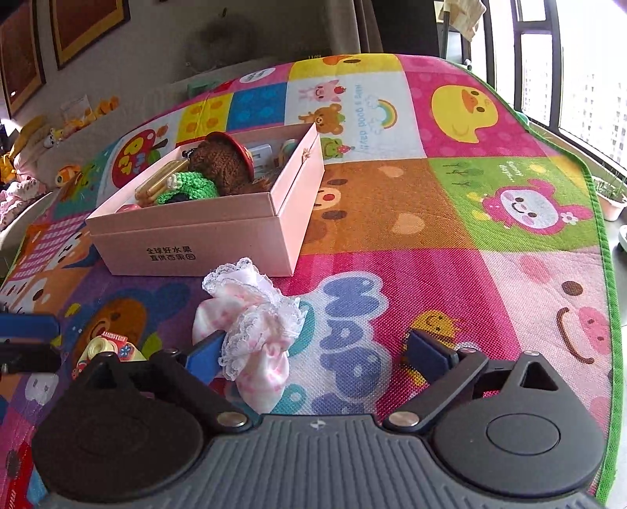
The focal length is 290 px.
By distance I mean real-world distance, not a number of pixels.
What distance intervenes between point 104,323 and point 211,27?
4.503ft

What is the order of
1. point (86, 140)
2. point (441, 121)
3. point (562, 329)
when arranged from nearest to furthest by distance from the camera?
point (562, 329) < point (441, 121) < point (86, 140)

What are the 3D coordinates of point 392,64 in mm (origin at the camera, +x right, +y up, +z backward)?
(131, 351, -412)

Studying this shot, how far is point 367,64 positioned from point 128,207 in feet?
1.46

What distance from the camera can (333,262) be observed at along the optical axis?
220 millimetres

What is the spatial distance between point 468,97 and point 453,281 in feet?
1.22

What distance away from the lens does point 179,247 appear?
0.680 ft

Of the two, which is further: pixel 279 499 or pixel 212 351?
pixel 212 351

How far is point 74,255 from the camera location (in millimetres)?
309

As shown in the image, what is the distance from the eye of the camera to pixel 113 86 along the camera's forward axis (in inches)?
43.41

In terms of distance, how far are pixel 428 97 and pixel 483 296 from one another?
36.0cm

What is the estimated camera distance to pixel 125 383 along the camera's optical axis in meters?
0.07

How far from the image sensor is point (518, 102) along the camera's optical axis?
2.15m

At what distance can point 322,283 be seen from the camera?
20.5 centimetres

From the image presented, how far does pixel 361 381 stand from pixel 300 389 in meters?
0.03

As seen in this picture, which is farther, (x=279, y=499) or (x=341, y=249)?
(x=341, y=249)

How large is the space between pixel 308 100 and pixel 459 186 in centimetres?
27.4

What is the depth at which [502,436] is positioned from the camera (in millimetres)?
43

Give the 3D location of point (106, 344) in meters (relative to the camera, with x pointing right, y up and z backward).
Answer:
(-0.135, -0.051, -0.145)

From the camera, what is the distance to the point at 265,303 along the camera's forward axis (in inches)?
5.34

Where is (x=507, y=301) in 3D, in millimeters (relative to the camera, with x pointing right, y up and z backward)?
(129, -25, -167)

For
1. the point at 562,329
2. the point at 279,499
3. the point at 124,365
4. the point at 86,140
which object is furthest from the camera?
the point at 86,140

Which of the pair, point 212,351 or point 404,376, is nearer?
point 212,351
